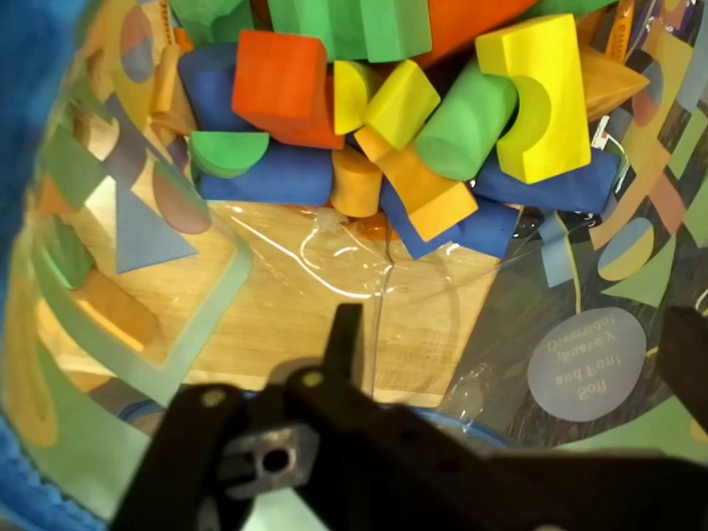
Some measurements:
[request] To crop the red block seen at column 281, row 102 out of this picture while leaving the teal foam cylinder seen at column 454, row 144 in, which edge, left or right, should the crop come from? Return JSON.
[reply] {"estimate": "left"}
[request] Is the red block seen at column 281, row 102 the wrong answer to 'which is more to the right in this image, the red block seen at column 281, row 102 or the teal foam cylinder seen at column 454, row 144?'
Return JSON.
[reply] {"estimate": "yes"}
